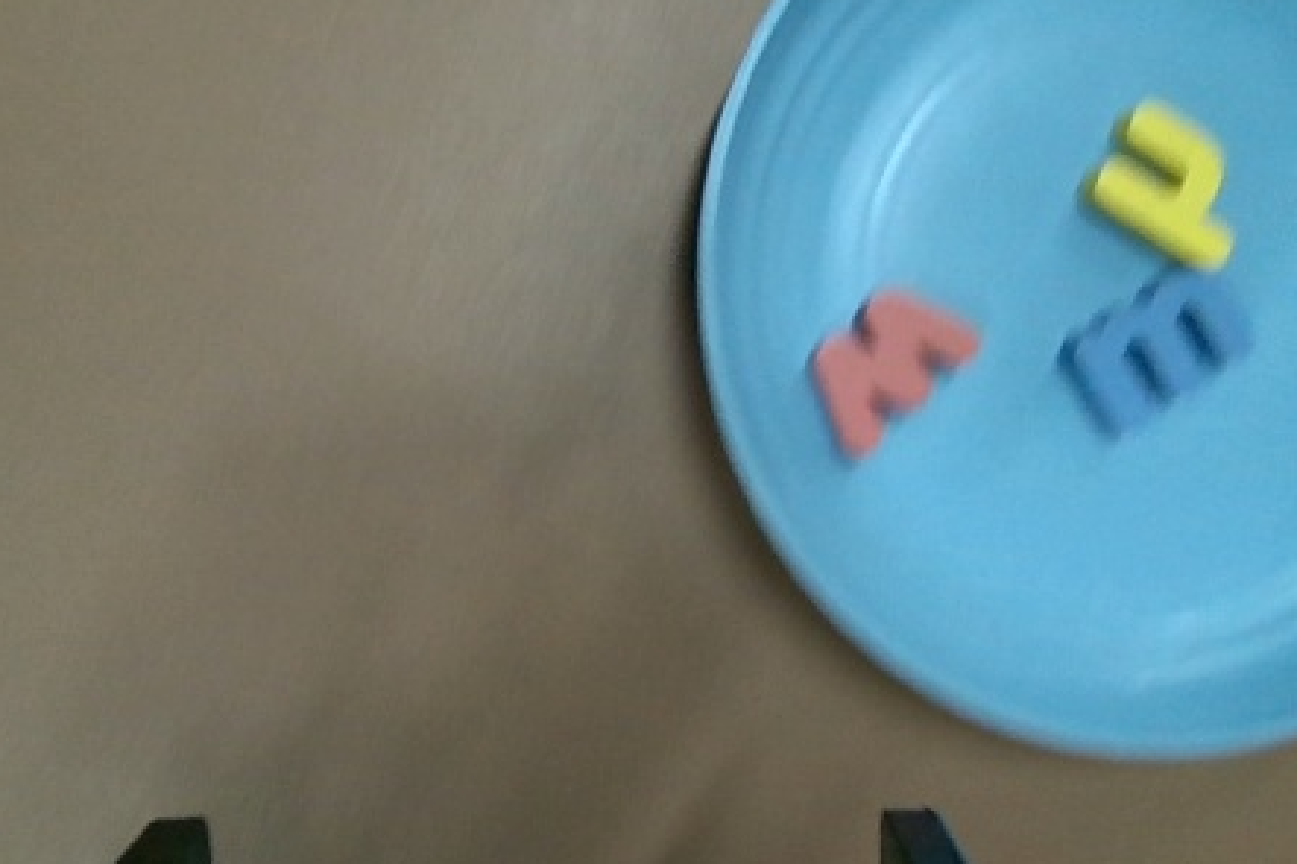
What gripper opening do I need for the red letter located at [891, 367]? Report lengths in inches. 0.9 inches
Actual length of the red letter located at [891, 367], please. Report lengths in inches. 1.3 inches
